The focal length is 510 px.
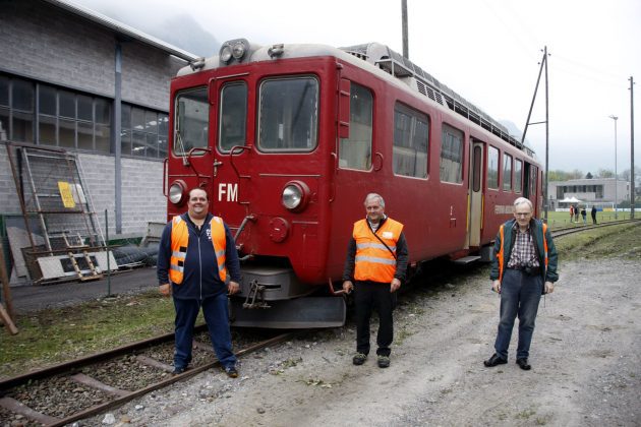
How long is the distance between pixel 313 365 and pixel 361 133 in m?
2.59

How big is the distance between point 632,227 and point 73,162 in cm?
2844

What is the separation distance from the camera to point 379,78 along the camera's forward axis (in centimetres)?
604

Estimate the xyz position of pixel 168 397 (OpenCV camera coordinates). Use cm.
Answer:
(-125, 151, 424)

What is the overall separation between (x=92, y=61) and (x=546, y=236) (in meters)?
10.6

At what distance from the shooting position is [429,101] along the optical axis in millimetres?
7562

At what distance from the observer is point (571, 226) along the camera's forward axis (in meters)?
29.9

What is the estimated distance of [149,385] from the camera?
4.36m

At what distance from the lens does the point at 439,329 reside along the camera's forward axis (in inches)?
256

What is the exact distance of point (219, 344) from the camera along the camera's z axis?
480 cm

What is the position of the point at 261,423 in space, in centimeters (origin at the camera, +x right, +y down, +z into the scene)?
(-43, 156, 382)

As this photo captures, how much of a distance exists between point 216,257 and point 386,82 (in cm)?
302

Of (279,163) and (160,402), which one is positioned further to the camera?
(279,163)

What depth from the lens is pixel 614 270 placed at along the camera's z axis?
1127 centimetres

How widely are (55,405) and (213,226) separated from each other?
75.2 inches

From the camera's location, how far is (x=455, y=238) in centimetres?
878

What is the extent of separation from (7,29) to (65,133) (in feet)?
7.47

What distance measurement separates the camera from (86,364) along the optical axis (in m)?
4.86

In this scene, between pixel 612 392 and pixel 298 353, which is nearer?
pixel 612 392

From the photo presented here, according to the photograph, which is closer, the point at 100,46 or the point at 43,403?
the point at 43,403

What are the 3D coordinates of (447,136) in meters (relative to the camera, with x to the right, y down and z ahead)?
(2.03, -1.23, 8.26)

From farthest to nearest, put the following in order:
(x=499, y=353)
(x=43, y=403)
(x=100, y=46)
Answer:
1. (x=100, y=46)
2. (x=499, y=353)
3. (x=43, y=403)

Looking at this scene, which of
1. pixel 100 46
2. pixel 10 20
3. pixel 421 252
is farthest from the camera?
pixel 100 46
